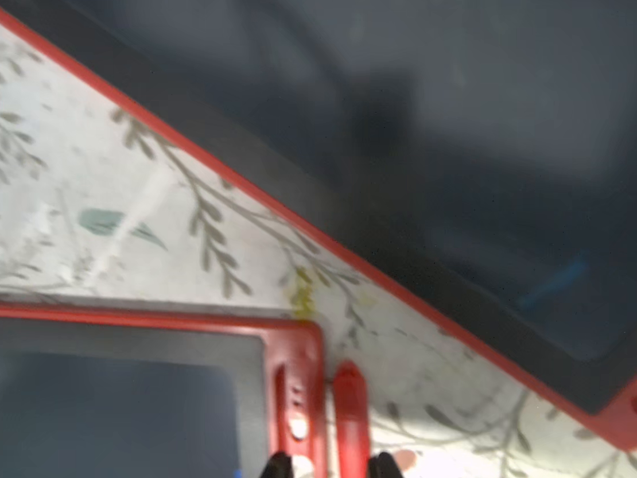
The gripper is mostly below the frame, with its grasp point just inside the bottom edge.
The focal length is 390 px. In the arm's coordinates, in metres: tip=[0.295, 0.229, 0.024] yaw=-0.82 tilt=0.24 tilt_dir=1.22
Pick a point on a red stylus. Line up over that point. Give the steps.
Red stylus: at (350, 412)
Spot straight below the gripper: (343, 438)
Offset right in the image ≈ 0.002 m
Offset up in the image ≈ 0.008 m
Image right, in the arm's axes = (cos(yaw), sin(yaw)) = (cos(-0.82), sin(-0.82)) = (0.682, -0.731)
Image up, in the arm's axes = (-sin(yaw), cos(yaw)) = (0.731, 0.682)
Move = offset right × image right + offset up × image up = 0.002 × (0.682, -0.731) + 0.008 × (0.731, 0.682) = (0.007, 0.004) m
Target = tip + move = (0.295, 0.229) + (0.007, 0.004) = (0.302, 0.233) m
Length of the move = √(0.007² + 0.004²) = 0.008 m
Lined up before moving (within 0.02 m)? 0.008 < 0.02, so yes
